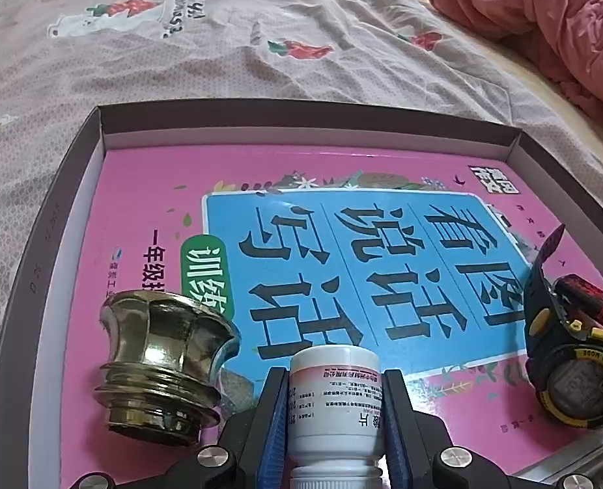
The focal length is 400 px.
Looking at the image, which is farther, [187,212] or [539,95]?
[539,95]

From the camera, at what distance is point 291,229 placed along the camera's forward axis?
0.623 ft

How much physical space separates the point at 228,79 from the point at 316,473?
0.31m

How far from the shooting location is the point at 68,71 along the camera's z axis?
297 millimetres

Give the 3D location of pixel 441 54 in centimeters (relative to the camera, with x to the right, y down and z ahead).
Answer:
(19.1, -27.5, 50.4)

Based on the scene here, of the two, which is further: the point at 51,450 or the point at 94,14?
the point at 94,14

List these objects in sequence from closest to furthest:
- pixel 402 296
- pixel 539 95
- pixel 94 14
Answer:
pixel 402 296
pixel 94 14
pixel 539 95

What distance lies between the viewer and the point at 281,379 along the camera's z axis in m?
0.11

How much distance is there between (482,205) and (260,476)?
21.9cm

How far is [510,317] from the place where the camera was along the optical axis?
0.17 m

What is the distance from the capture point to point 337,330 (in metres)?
0.15

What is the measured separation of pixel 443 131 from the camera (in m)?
0.27

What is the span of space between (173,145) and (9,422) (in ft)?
0.58

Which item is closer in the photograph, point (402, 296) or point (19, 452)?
point (19, 452)

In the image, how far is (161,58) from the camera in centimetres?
32.9

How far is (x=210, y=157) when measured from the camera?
22.4 centimetres

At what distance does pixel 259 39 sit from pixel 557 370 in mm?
412

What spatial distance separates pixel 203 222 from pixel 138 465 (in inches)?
4.45

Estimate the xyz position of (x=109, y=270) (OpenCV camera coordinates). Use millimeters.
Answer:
(-81, 10, 155)

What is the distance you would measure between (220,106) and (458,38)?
461 mm

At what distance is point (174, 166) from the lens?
21.3 centimetres

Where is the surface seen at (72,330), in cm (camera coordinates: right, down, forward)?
(-8.6, 3.0, 13.1)

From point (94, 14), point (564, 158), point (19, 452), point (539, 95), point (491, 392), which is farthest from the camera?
point (539, 95)
